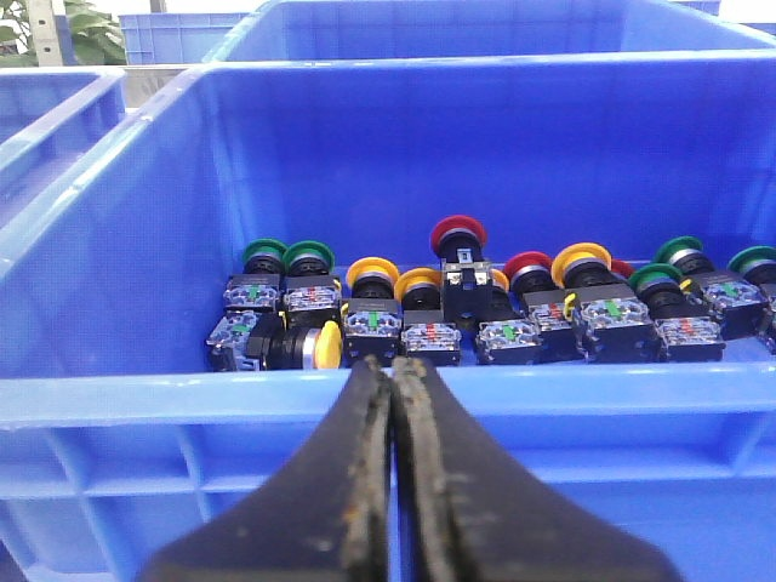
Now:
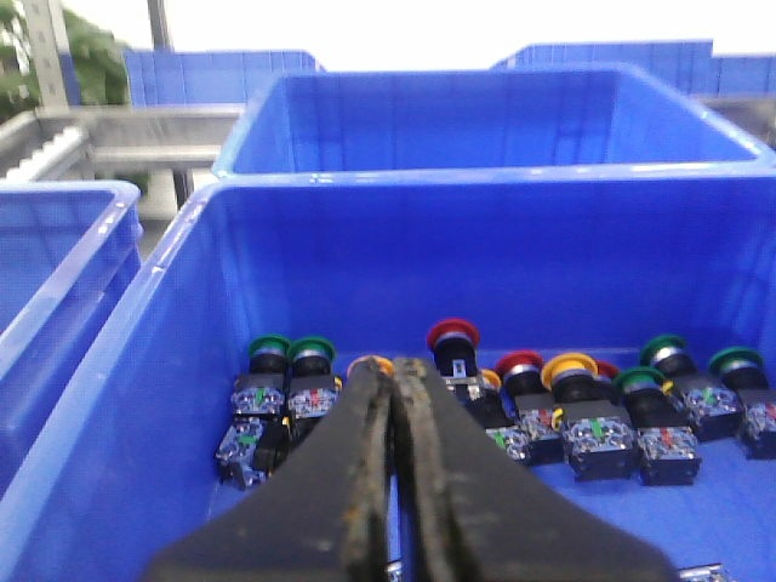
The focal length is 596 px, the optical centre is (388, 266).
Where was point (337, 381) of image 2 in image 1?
[336, 282]
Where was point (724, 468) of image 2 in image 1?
[746, 360]
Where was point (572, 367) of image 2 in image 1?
[585, 257]
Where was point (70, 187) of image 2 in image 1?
[52, 70]
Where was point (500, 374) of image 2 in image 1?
[507, 274]
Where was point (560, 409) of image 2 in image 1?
[573, 293]
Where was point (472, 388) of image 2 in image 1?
[479, 274]
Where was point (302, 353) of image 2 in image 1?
[299, 257]
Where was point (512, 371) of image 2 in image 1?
[520, 272]
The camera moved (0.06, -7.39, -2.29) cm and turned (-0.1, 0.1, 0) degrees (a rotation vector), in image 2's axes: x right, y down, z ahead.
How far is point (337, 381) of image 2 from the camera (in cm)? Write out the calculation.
Match in image 1: (336, 282)
Lens distortion: small
With the camera's turn undone = (336, 282) rotated by (0.1, -0.1, 0) degrees = (335, 281)
Shift in y = 281 - 381 = -100 px
Pixels from centre = 281 - 266 = 15 px
Depth = (focal length · move down - pixels from centre · move ahead) / shift = (596 · (-7.39) - 15 · (-2.29)) / (-100) = (-4404.44 - (-34.35)) / (-100) = -4370.09 / (-100) = 43.7 cm
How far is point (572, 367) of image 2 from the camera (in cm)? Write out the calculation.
Match in image 1: (585, 257)
Lens distortion: small
With the camera's turn undone = (585, 257) rotated by (0.1, -0.1, 0) degrees = (584, 256)
Shift in y = 256 - 367 = -111 px
Pixels from centre = 256 - 266 = -10 px
Depth = (focal length · move down - pixels from centre · move ahead) / shift = (596 · (-7.39) - (-10) · (-2.29)) / (-111) = (-4404.44 - 22.9) / (-111) = -4427.34 / (-111) = 39.9 cm
